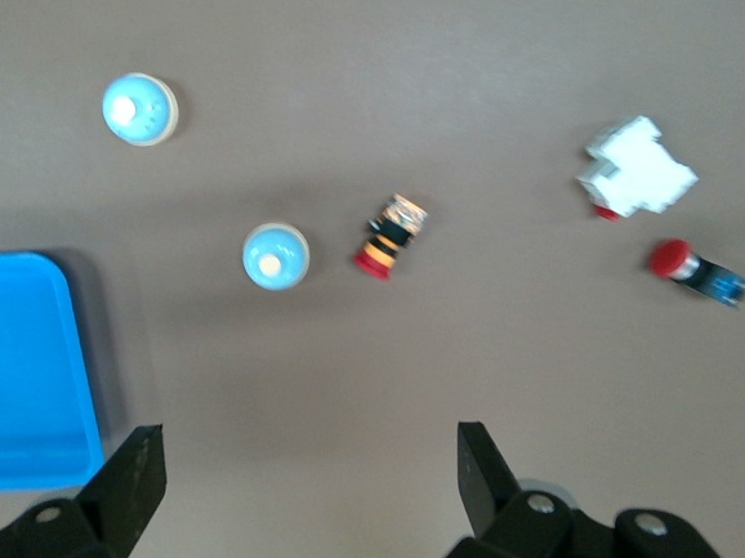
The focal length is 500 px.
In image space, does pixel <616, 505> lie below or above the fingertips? below
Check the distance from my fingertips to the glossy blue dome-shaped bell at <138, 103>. about 36.6cm
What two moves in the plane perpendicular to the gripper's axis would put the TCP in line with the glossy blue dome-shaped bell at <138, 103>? 16.4cm left, 15.5cm up
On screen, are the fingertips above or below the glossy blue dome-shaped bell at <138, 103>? below
